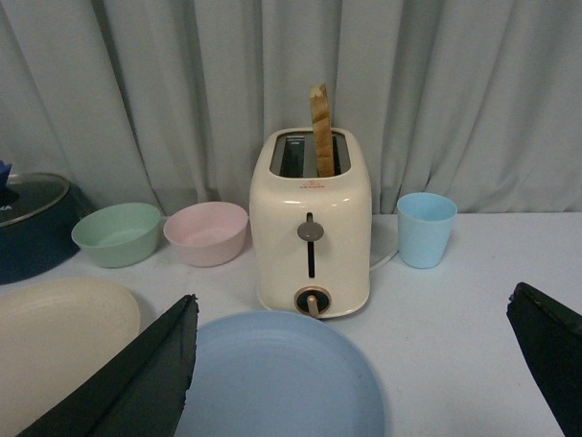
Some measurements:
Given the gripper's current pointing direction, how far ahead of the fingertips is the blue plate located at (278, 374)? Tell me briefly. Answer: 6.5 inches.
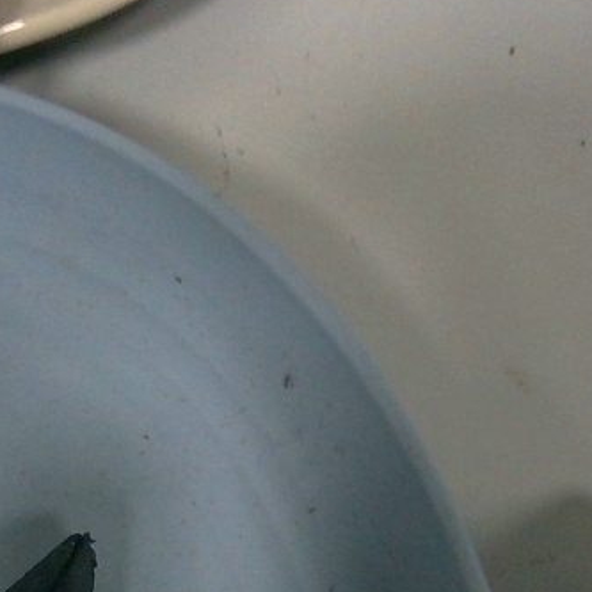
Given the gripper's current pointing direction, how far ahead of the fingertips is the light blue plate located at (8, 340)? Tell me briefly. Answer: 1.3 inches.
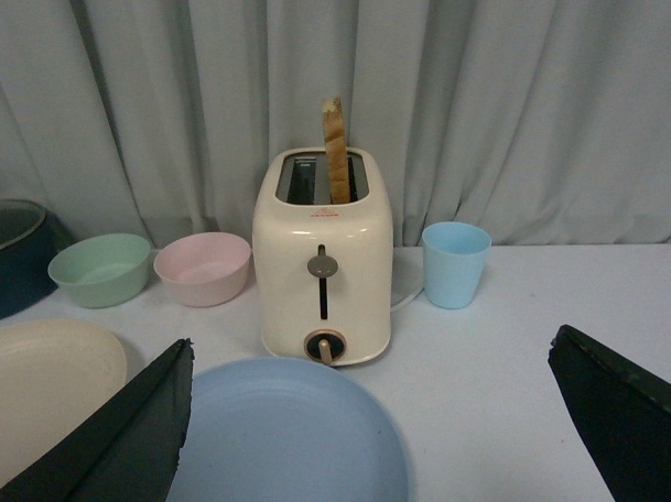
Given the gripper's current pointing direction, how far ahead of the fingertips is the blue plate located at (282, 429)? Tell me briefly. Answer: 6.5 inches.
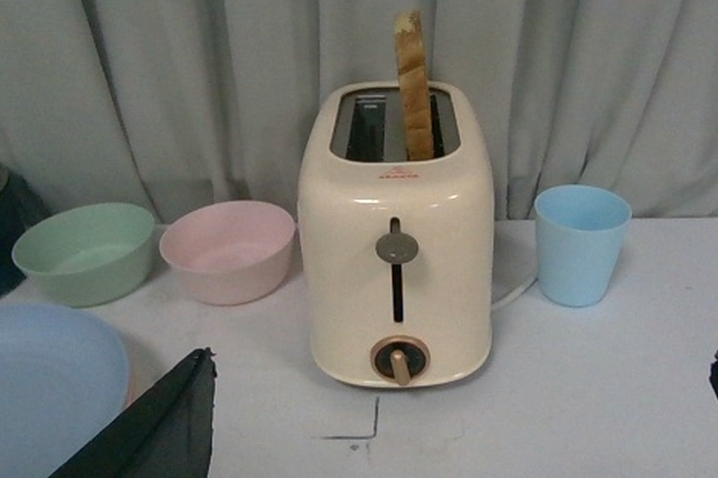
Given the gripper's current pointing direction, how far ahead of the fingertips is the light blue cup? Tell me briefly. Answer: 12.8 inches.
